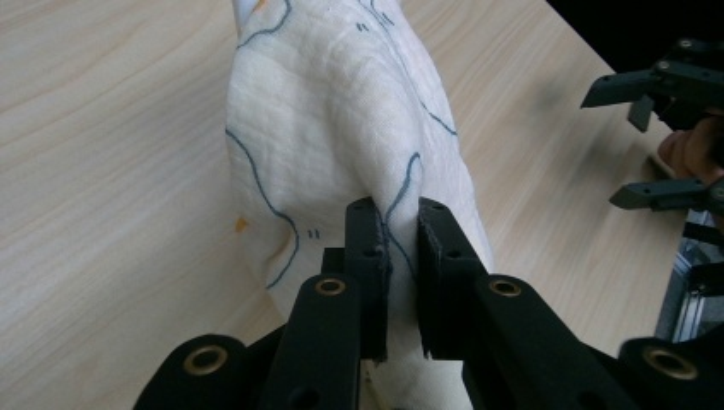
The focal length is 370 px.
[INFO] the spot at pixel [386, 147] camera range: 86 millimeters
[INFO] the spot at pixel [636, 257] depth from viewpoint: 280 millimeters
[INFO] spatial distance the spot at pixel [636, 257] to the spot at pixel [159, 257]: 322 millimeters
[INFO] the spot at pixel [398, 349] distance to camera: 85 millimeters
[INFO] the spot at pixel [159, 257] range from camera: 171 millimeters
[INFO] depth reading for the spot at pixel [17, 76]: 171 millimeters
